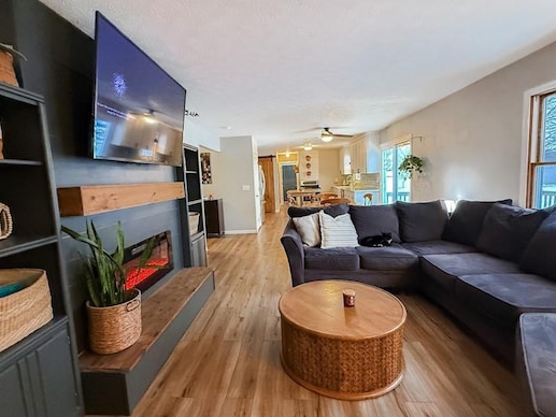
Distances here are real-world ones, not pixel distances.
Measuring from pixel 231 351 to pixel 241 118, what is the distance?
3714 mm

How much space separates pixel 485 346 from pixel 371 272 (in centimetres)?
109

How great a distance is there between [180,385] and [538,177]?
3820mm

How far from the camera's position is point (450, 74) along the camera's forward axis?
3.21 meters

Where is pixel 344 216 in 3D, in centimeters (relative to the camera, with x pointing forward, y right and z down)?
(339, 80, 10)

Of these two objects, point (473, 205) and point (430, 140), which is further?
point (430, 140)

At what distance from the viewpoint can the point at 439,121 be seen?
441 centimetres

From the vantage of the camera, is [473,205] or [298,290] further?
[473,205]

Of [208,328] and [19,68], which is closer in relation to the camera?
[19,68]

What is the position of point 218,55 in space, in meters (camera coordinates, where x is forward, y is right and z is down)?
(2.34, -0.51, -1.30)

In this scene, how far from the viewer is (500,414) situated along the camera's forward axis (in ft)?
4.94

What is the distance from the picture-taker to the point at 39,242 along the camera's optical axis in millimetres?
1262

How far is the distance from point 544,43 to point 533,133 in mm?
840

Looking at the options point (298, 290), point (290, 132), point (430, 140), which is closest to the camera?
point (298, 290)

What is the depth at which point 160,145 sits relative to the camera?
246cm

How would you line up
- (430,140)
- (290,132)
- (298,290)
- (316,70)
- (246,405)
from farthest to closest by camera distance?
(290,132) → (430,140) → (316,70) → (298,290) → (246,405)

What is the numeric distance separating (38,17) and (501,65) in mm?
4081

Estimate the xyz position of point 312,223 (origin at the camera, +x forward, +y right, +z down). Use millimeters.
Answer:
(3310, 402, 173)

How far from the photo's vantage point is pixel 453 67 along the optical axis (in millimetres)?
2979

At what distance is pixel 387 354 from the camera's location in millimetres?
1666

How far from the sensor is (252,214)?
22.1ft

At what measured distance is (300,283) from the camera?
9.77ft

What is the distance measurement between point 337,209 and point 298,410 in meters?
2.34
